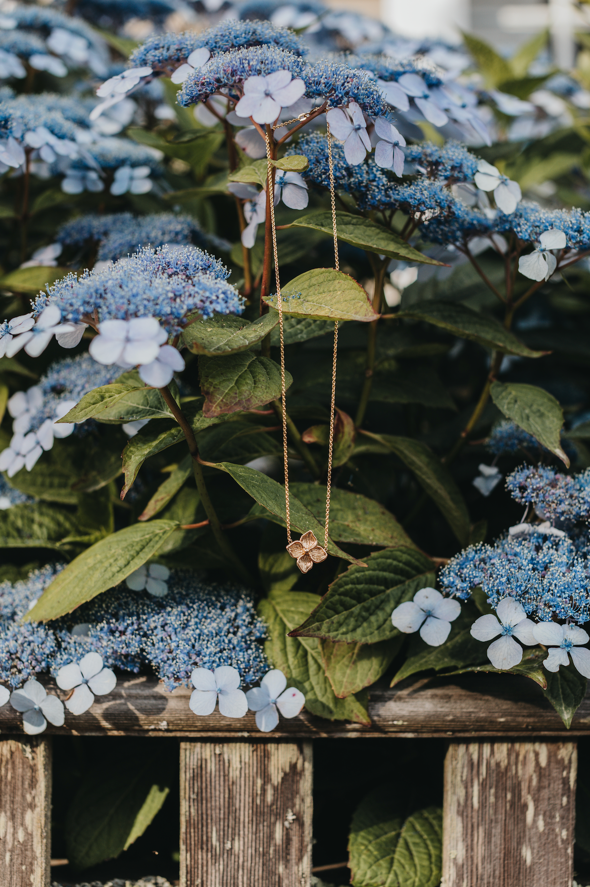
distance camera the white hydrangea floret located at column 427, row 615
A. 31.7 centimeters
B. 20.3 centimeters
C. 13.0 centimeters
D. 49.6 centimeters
D. 49.6 centimeters
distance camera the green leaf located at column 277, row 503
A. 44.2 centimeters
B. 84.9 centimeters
A. 44.2 centimeters
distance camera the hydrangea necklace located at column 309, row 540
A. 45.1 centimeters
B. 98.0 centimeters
A. 45.1 centimeters
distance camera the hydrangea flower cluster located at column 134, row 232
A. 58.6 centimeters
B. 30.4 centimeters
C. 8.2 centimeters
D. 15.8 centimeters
A. 58.6 centimeters
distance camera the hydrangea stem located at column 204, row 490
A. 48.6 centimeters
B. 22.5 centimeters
A. 48.6 centimeters
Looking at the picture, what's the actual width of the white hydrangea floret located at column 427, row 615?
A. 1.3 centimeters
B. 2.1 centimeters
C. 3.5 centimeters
C. 3.5 centimeters
